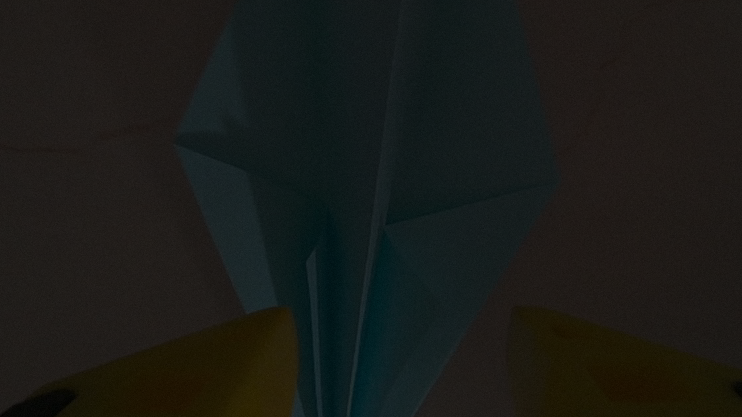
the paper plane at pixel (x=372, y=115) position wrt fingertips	0.01 metres to the left / 0.01 metres up / 0.08 metres forward.
